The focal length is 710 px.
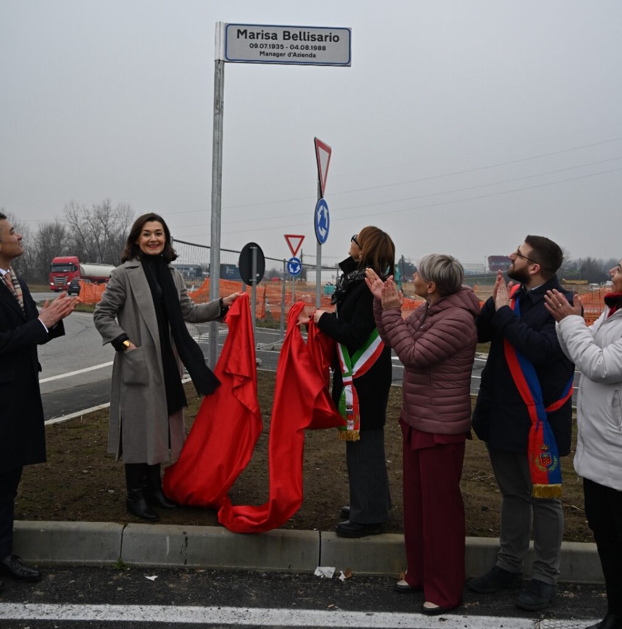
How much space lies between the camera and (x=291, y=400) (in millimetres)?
4367

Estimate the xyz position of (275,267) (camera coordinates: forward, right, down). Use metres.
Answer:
(17.64, -0.87, -1.16)

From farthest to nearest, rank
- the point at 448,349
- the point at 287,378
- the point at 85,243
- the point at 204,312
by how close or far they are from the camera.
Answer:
the point at 85,243, the point at 204,312, the point at 287,378, the point at 448,349

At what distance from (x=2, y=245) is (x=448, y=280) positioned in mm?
2519

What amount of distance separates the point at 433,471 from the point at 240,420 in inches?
56.5

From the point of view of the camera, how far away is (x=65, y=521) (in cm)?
445

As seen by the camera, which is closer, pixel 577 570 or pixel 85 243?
pixel 577 570

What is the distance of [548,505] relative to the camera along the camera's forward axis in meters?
3.76

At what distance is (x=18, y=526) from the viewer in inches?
168

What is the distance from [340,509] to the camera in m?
4.86

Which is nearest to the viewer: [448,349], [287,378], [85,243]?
[448,349]

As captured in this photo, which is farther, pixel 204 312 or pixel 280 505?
pixel 204 312

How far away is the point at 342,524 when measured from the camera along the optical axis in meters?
4.36

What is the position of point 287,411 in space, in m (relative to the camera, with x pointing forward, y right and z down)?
(4.36, -0.14, 0.59)

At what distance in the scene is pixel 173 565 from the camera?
13.9 feet

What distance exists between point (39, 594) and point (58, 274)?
1883 inches

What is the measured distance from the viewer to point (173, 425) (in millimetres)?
4816

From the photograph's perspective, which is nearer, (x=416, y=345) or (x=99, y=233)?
(x=416, y=345)

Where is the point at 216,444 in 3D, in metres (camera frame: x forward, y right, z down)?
(4.66, -0.62, 0.85)

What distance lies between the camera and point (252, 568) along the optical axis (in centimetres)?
423

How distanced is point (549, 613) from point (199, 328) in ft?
33.3

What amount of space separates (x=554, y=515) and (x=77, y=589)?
259 centimetres

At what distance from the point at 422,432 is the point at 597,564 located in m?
1.36
